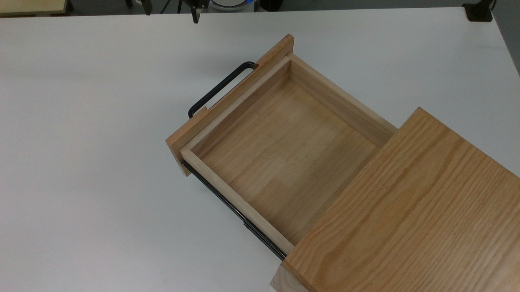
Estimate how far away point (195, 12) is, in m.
0.663
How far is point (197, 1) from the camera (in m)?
0.639
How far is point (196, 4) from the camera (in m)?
0.642
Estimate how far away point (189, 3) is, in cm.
63.5
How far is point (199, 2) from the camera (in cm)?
62.9
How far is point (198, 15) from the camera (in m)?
0.667
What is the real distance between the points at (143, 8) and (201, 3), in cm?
12.8
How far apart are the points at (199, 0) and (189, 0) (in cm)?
1.9
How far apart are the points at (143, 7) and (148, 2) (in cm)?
1.5
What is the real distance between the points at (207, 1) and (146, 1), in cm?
11.8
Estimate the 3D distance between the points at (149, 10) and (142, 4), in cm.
1.6
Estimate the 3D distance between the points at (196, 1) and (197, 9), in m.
0.016
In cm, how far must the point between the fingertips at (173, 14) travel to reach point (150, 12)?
4.3
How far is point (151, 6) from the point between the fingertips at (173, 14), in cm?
4.4
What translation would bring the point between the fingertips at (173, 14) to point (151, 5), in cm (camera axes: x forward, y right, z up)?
-0.4, -4.1, 1.6
